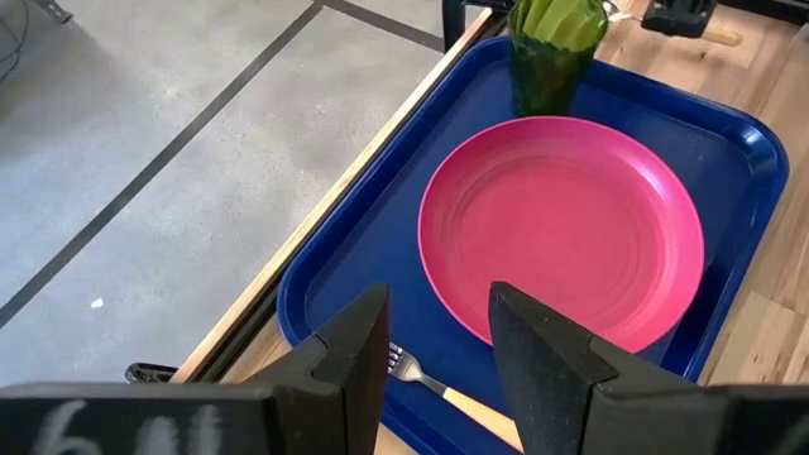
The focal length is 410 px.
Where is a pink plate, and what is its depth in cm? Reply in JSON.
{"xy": [558, 215], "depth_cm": 41.3}
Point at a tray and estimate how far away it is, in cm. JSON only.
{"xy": [721, 149], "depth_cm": 42.9}
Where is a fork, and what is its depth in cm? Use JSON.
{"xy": [402, 364], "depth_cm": 37.6}
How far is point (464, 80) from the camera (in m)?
0.51
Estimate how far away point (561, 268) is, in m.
0.39
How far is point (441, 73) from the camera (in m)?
0.51
